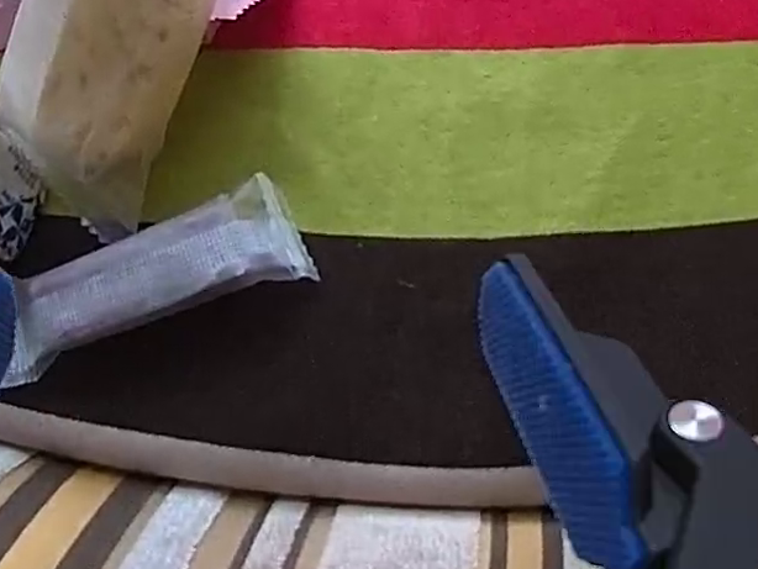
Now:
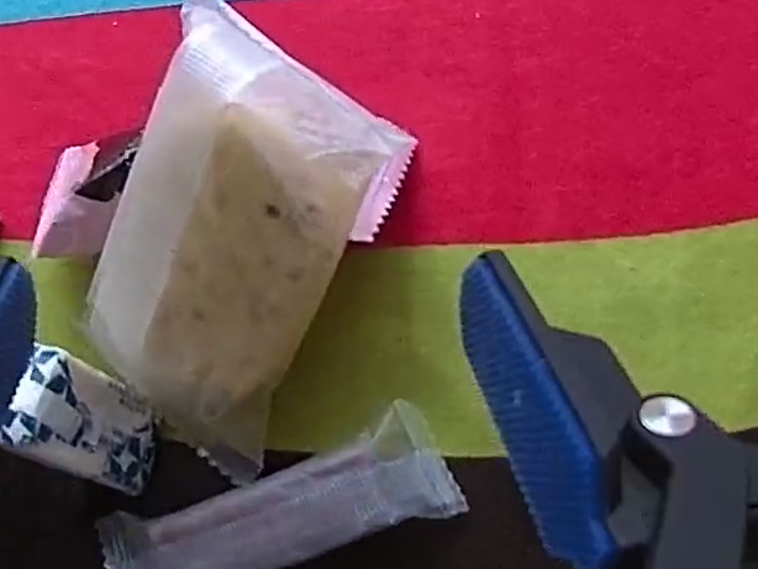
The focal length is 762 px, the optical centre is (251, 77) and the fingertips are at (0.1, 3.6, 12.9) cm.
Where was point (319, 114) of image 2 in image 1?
out of view
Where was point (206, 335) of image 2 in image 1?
[87, 97]
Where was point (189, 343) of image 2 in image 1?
[73, 106]
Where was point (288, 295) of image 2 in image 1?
[156, 54]
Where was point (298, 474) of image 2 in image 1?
[161, 230]
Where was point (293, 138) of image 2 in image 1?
out of view
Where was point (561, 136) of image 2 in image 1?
out of view
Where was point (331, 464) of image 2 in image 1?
[191, 220]
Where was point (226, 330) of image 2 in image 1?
[104, 91]
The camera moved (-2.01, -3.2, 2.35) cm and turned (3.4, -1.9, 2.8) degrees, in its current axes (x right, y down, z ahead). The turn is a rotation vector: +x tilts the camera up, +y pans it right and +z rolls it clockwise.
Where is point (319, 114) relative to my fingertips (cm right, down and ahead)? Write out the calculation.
In image 1: out of view, so can't triangulate
Depth ~ 11.9 cm
Right of the camera = (x - centre x) * depth / focal length = (319 - 251) * 11.9 / 762 = 1.1 cm
Down from the camera = (y - centre y) * depth / focal length = (114 - 77) * 11.9 / 762 = 0.6 cm
From the fingertips = (right, down, depth) - fingertips = (1.1, 0.6, 11.9) - (0.1, 3.6, 12.9) = (1.0, -3.0, -1.0) cm
Between the fingers? no
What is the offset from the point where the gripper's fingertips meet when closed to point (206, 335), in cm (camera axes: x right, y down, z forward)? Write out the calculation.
In image 1: (87, 97)
Lens distortion: small
Without the rotation = (87, 97) rotated by (-3.4, 1.9, -2.8) degrees = (115, 149)
Shift in y = 149 - 335 = -186 px
Pixels from centre = 149 - 77 = 72 px
Depth = (focal length * move down - pixels from centre * move ahead) / shift = (762 * (-3.2) - 72 * 2.35) / (-186) = (-2438.4 - 169.2) / (-186) = -2607.6 / (-186) = 14.0 cm
Right of the camera ~ -0.9 cm
Down from the camera ~ 4.9 cm
From the fingertips = (right, down, depth) - fingertips = (-0.9, 4.9, 14.0) - (0.1, 3.6, 12.9) = (-1.0, 1.3, 1.1) cm
Between the fingers? maybe
